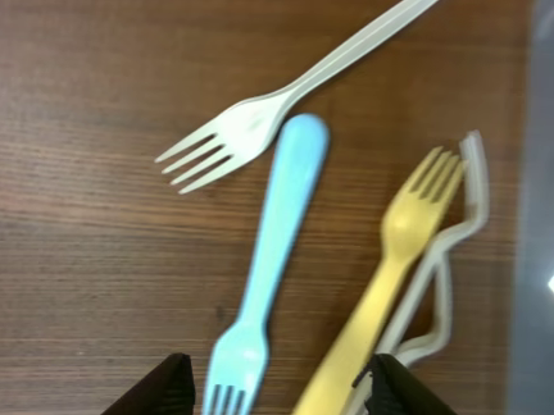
Which has fewer pixel columns between it and the image's right edge: the blue fork at x=240, y=354 or the yellow fork at x=414, y=214? Answer: the yellow fork
To push the blue fork at x=240, y=354 away from the yellow fork at x=414, y=214, should I put my hand on the right or left side of the blue fork at x=240, y=354, as seen from the camera? Answer: right
